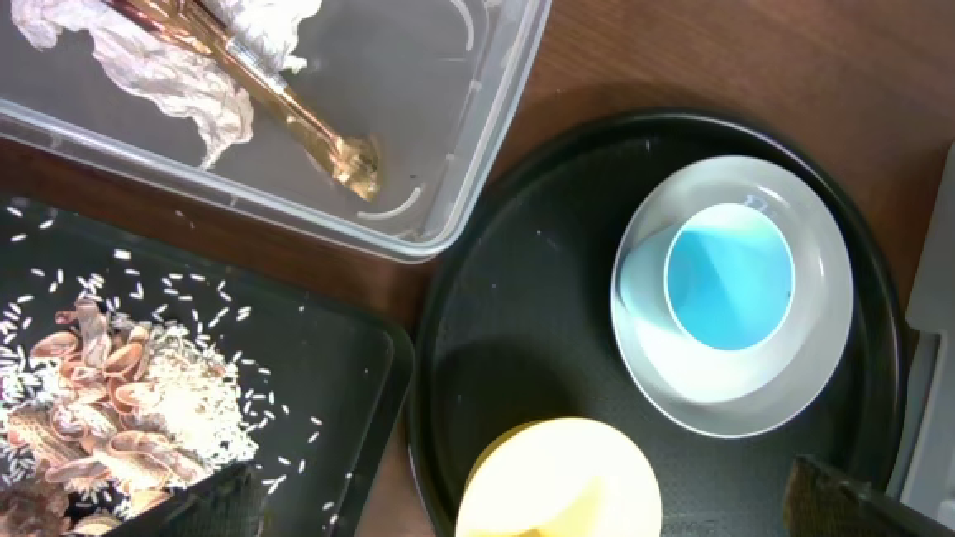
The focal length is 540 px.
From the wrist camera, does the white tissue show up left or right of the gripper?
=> Hmm, left.
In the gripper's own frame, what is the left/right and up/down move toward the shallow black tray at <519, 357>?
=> Shift 7 mm to the left and 111 mm down.
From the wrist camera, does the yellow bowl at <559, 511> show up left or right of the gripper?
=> Hmm, right.
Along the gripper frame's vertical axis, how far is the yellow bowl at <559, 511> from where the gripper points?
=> The up/down move of the end effector in its own frame that lines it up with the yellow bowl at <559, 511> is 200 mm down.
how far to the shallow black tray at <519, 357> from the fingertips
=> 245 mm.
